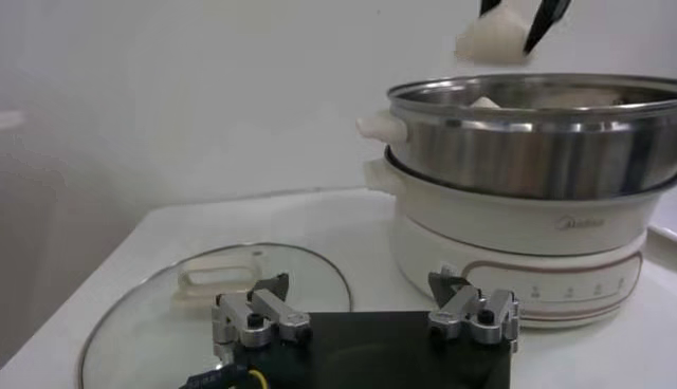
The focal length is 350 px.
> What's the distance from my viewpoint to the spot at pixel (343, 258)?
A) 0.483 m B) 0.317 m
A
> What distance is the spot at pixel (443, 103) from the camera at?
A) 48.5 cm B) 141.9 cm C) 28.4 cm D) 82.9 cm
A
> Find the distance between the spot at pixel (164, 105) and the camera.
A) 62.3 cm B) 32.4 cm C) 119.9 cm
A
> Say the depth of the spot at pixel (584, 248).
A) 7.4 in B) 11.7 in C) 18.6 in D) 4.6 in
B
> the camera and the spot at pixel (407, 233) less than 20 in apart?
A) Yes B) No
A
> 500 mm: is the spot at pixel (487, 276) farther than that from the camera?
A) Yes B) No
B
